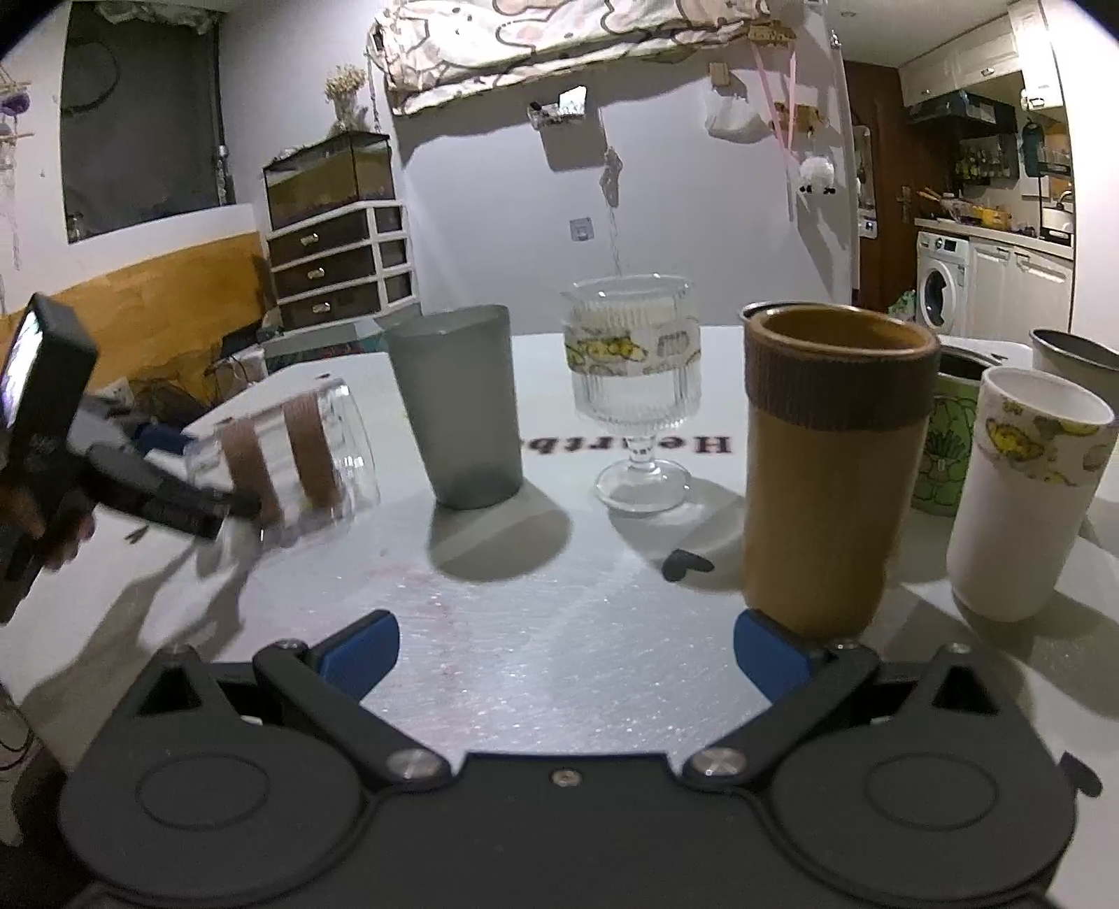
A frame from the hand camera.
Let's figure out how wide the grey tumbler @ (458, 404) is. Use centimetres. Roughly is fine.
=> 6 cm
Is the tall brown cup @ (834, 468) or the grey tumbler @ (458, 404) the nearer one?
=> The tall brown cup
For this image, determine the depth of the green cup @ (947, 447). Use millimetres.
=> 223 mm
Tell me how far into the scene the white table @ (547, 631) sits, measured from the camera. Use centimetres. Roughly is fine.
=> 21 cm
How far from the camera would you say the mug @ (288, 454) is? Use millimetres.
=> 273 mm
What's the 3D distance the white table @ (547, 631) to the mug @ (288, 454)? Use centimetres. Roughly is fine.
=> 18 cm
